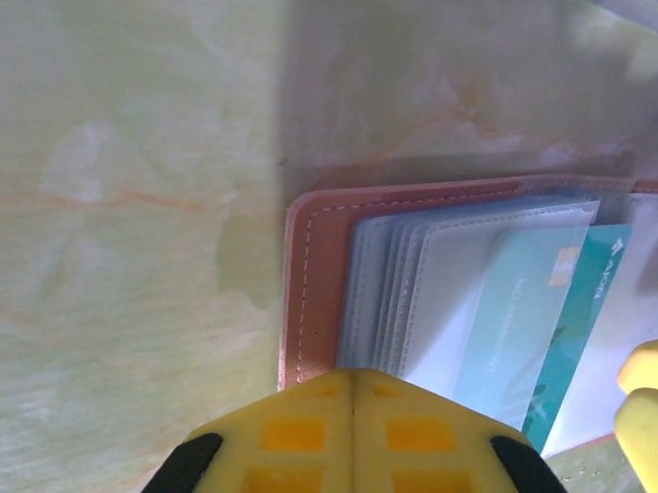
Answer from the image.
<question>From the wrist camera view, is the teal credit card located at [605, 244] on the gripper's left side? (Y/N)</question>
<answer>N</answer>
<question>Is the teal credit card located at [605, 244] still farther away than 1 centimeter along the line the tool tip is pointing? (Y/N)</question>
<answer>Y</answer>
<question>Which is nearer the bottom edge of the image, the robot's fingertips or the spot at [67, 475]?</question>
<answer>The spot at [67, 475] is nearer the bottom of the image than the robot's fingertips.</answer>
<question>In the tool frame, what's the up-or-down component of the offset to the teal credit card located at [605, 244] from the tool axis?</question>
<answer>In the end effector frame, the vertical misalignment between the approach axis and the teal credit card located at [605, 244] is 1.4 centimeters up.</answer>
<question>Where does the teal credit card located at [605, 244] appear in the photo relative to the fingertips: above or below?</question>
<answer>The teal credit card located at [605, 244] appears above the fingertips in the photo.</answer>
